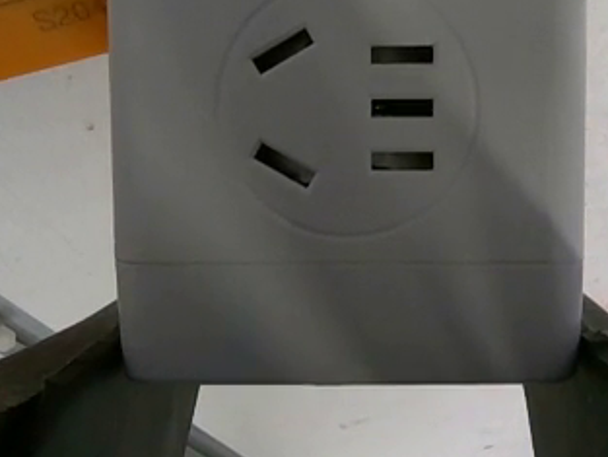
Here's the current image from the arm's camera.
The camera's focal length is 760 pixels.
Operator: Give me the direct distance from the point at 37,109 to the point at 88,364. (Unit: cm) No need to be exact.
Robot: 13 cm
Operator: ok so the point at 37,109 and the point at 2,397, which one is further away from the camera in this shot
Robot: the point at 37,109
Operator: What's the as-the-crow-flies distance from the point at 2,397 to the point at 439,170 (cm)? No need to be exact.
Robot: 5 cm
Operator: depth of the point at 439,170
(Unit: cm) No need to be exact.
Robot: 9 cm
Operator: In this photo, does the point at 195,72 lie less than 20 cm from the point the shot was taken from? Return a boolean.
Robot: true
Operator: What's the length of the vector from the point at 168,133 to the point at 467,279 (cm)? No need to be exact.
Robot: 4 cm
